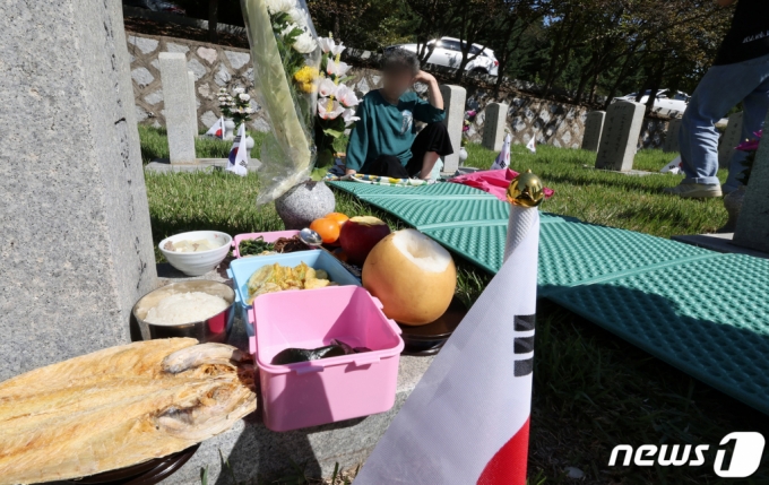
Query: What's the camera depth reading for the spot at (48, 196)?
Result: roughly 48.5 cm
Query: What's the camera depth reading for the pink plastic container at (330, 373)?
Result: roughly 46.2 cm
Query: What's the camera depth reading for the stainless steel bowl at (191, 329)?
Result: roughly 54.5 cm
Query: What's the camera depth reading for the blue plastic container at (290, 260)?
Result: roughly 71.6 cm
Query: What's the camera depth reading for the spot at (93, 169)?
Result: roughly 49.1 cm
